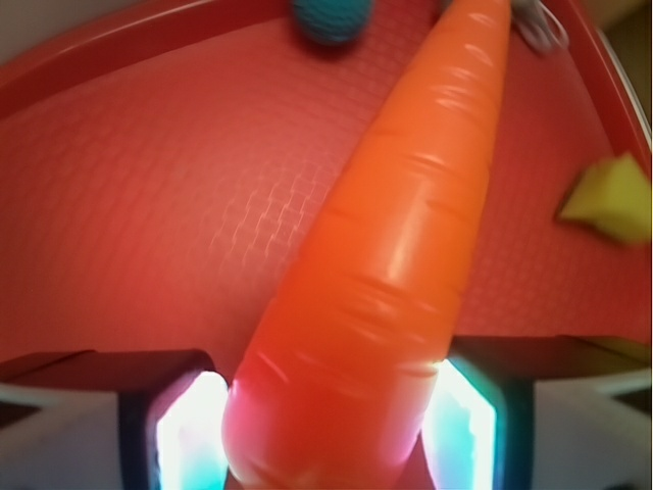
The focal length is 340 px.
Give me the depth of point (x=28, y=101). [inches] About 5.9 in from the camera.
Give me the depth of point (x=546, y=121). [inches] About 7.6 in from the camera.
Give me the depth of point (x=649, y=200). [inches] About 6.6 in from the camera.
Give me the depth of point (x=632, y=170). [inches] About 6.5 in from the camera.
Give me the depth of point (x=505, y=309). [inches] About 7.2 in from the camera.
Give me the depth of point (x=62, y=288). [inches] About 6.0 in from the camera.
